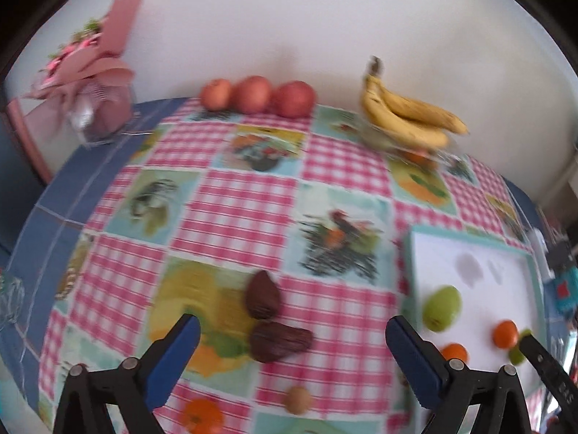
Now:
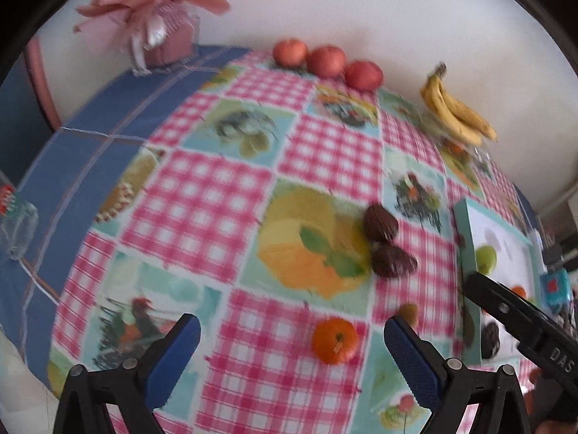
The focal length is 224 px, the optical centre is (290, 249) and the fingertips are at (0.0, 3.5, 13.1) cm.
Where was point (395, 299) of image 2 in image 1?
[286, 380]
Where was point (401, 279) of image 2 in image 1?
[297, 356]
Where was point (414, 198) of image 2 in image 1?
[335, 245]
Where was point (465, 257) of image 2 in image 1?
[410, 310]
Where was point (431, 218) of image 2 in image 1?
[360, 265]
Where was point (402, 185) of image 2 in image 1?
[318, 231]
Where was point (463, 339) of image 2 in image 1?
[405, 412]
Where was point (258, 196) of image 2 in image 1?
[152, 278]
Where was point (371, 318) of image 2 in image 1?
[254, 399]
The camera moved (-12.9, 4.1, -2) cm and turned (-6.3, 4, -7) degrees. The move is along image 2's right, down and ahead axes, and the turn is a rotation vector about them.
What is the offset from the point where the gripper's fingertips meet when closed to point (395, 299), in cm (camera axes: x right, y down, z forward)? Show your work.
Same point in image 1: (286, 380)
Lens distortion: too large to triangulate
Estimated depth ≈ 19.9 cm
Right of the camera ≈ 10.3 cm
Down from the camera ≈ 4.9 cm
From the fingertips = (right, down, depth) - fingertips = (10.3, 4.9, 19.9) - (0.0, 3.5, 13.1) = (10.3, 1.4, 6.8) cm
Would the fingertips close on that exact spot? no
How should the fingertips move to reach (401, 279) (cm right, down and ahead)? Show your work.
Same point in image 1: (297, 356)
Lens distortion: too large to triangulate
Estimated depth ≈ 20.8 cm
Right of the camera ≈ 11.3 cm
Down from the camera ≈ 3.0 cm
From the fingertips = (right, down, depth) - fingertips = (11.3, 3.0, 20.8) - (0.0, 3.5, 13.1) = (11.3, -0.5, 7.7) cm
Would the fingertips close on that exact spot? no
